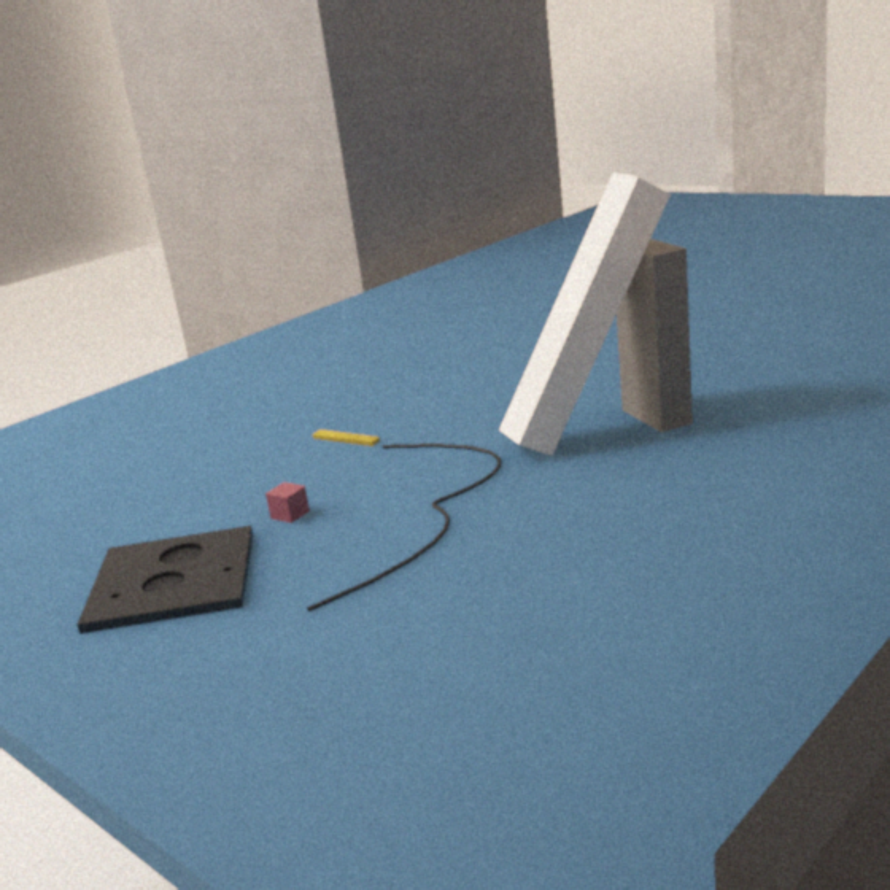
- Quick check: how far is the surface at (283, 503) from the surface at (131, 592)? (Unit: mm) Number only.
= 150
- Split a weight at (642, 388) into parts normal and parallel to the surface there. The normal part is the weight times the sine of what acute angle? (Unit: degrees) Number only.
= 0
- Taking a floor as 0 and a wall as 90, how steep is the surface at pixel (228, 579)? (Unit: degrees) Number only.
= 1
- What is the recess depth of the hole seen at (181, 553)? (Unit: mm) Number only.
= 5
